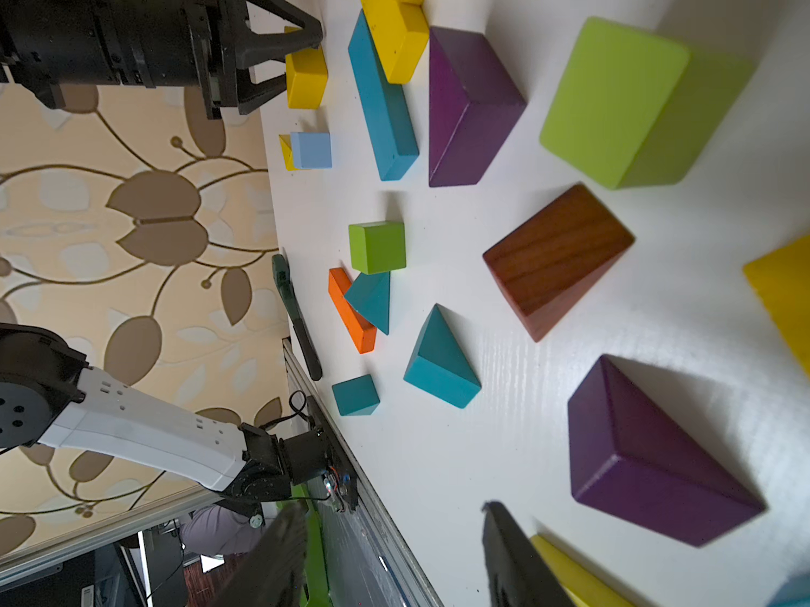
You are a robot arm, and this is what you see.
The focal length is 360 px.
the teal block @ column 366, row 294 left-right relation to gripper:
left
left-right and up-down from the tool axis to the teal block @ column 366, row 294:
left by 0.018 metres, down by 0.021 metres
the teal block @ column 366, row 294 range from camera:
0.279 metres
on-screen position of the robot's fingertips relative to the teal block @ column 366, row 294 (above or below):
below
